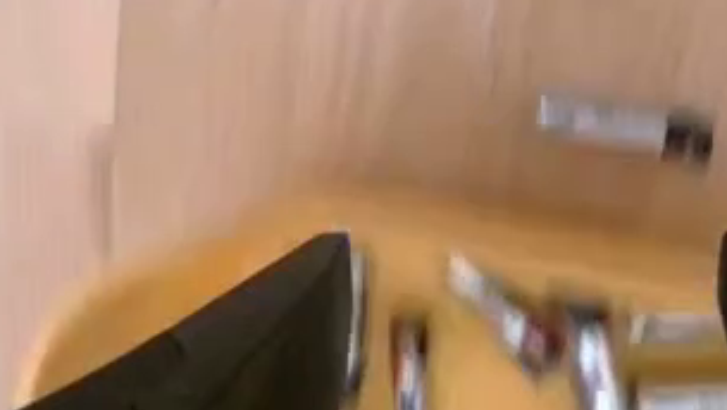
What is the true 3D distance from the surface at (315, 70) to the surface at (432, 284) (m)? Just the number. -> 0.061
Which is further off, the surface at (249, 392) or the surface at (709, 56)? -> surface at (709, 56)
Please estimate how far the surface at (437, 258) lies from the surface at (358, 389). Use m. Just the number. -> 0.044
